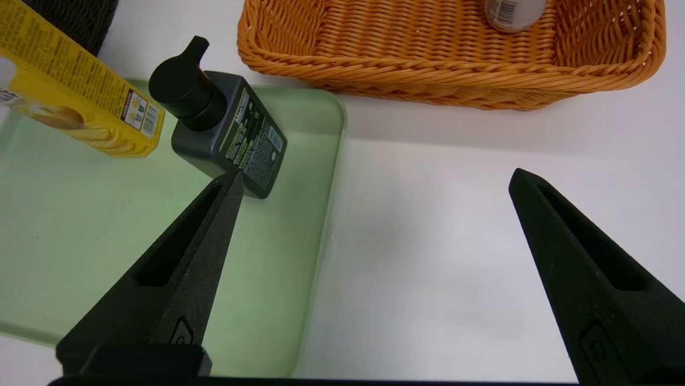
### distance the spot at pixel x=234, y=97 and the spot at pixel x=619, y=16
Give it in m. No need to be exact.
0.28

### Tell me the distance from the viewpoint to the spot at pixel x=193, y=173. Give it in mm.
339

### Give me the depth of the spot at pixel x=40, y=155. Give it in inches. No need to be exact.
15

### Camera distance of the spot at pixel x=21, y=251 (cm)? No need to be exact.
34

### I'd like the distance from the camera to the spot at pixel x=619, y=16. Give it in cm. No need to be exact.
25

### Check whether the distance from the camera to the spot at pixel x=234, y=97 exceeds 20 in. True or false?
false

